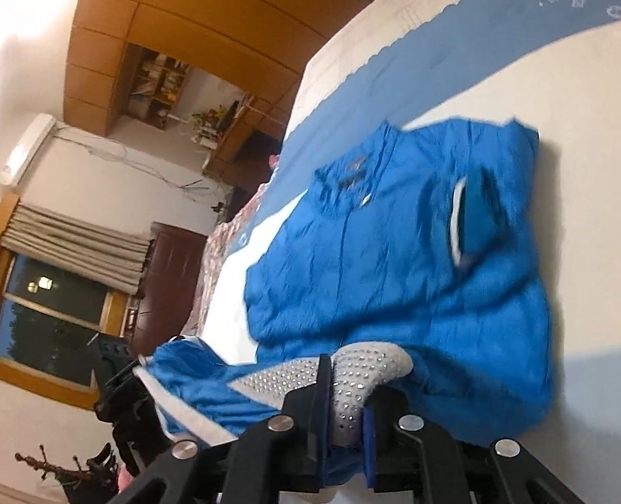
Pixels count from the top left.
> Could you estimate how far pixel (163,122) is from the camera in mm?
roughly 2765 mm
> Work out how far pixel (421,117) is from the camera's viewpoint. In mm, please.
roughly 401 mm
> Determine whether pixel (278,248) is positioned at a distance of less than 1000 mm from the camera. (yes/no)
yes
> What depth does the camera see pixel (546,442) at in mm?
roughly 147 mm
